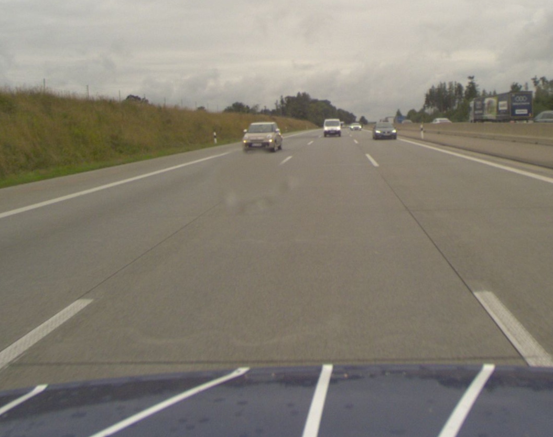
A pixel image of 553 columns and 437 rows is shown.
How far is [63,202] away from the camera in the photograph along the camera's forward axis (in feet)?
37.8

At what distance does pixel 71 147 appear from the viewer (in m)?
24.8

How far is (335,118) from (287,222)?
47921 mm

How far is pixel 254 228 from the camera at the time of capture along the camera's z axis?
307 inches

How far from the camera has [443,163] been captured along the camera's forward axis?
16.5m

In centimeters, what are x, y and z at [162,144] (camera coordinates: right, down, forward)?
(-800, -537, 3479)

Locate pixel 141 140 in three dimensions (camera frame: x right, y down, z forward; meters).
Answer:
(-8.87, -5.31, 32.65)

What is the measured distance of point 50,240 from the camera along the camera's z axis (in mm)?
7824

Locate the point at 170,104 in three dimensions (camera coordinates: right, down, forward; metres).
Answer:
(-10.41, -11.44, 47.53)

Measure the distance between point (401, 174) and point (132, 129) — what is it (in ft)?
81.1

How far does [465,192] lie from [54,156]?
63.1 feet

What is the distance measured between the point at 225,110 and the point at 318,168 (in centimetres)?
5672

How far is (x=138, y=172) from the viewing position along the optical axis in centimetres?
1774

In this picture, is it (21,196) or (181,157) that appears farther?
(181,157)

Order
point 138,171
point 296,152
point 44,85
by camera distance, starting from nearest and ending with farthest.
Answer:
point 138,171
point 296,152
point 44,85

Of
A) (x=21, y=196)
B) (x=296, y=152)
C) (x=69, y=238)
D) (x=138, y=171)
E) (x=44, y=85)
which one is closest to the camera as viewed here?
(x=69, y=238)

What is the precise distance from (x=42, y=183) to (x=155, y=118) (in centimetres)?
2587

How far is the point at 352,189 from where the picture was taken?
455 inches

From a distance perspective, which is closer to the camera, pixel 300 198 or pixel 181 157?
pixel 300 198

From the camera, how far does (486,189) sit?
33.7ft

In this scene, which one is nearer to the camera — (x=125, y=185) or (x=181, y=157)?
(x=125, y=185)

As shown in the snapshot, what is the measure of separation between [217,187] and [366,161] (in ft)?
25.4

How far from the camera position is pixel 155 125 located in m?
38.9
